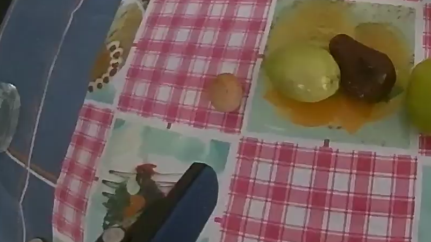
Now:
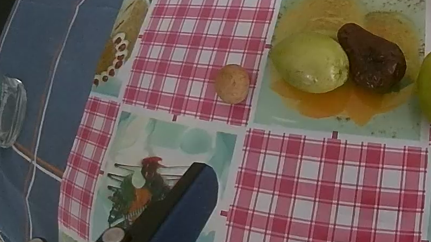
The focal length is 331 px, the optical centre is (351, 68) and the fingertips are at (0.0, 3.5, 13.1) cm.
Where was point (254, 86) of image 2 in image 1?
[247, 94]
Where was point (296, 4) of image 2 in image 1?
[289, 14]
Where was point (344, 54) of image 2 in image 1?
[335, 64]
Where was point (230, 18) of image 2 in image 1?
[224, 28]
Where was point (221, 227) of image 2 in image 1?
[215, 233]
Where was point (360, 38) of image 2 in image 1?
[351, 48]
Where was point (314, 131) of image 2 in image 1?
[306, 139]
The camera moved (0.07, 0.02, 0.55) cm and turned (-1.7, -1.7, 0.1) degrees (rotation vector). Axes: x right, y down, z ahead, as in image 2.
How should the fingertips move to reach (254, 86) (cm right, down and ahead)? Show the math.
Match in image 1: (247, 94)
Lens distortion: small
Corrected for the turn = (247, 94) rotated by (1.7, 1.7, -0.1) degrees = (258, 84)
Parallax in x = 258 − 254 = 4 px, too small to triangulate
Depth by eye ≈ 22.7 cm
Right of the camera ≈ -6.9 cm
Down from the camera ≈ 1.2 cm
From the fingertips = (right, down, depth) − fingertips = (-6.9, 1.2, 22.7) − (0.0, 3.5, 13.1) = (-6.9, -2.3, 9.6) cm
Between the fingers? no
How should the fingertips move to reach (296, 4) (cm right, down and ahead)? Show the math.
Match in image 1: (289, 14)
Lens distortion: small
Corrected for the turn = (289, 14) rotated by (1.7, 1.7, -0.1) degrees = (299, 4)
Parallax in x = 299 − 296 = 3 px, too small to triangulate
Depth by eye ≈ 25.0 cm
Right of the camera ≈ -4.2 cm
Down from the camera ≈ -5.0 cm
From the fingertips = (right, down, depth) − fingertips = (-4.2, -5.0, 25.0) − (0.0, 3.5, 13.1) = (-4.2, -8.5, 11.9) cm
Between the fingers? no
